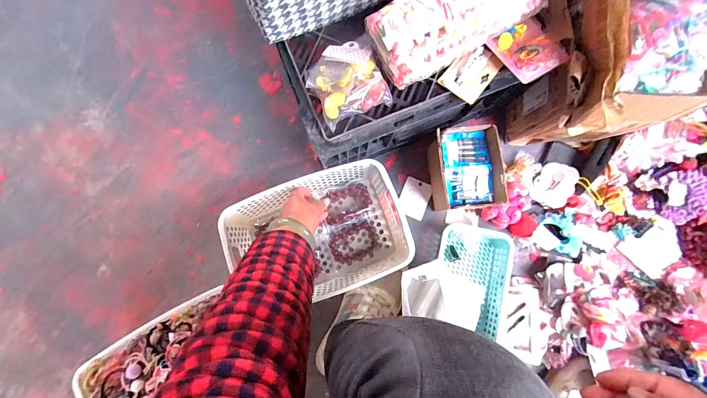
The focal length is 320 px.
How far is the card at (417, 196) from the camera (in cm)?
62.9
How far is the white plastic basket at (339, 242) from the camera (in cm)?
57.3
